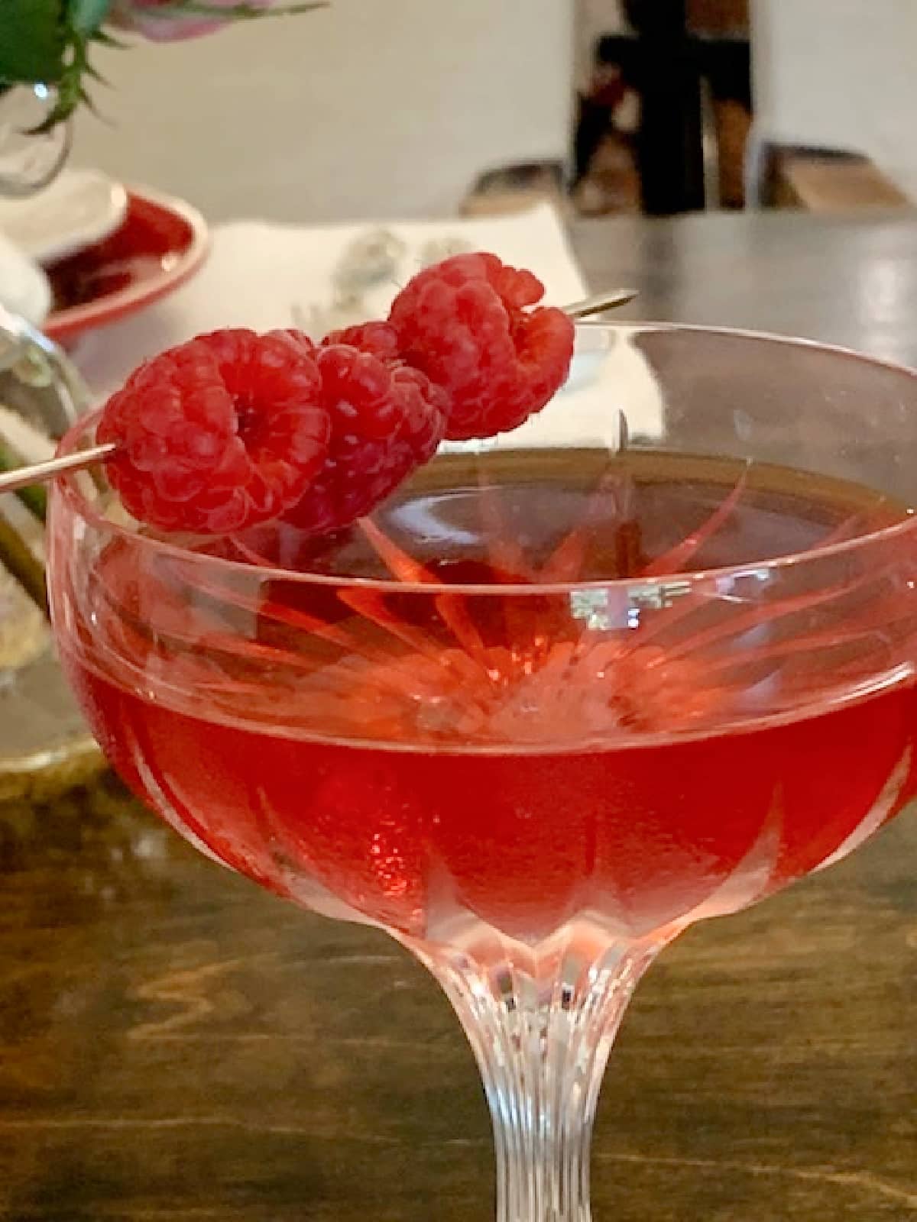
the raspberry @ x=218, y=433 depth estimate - 10 inches
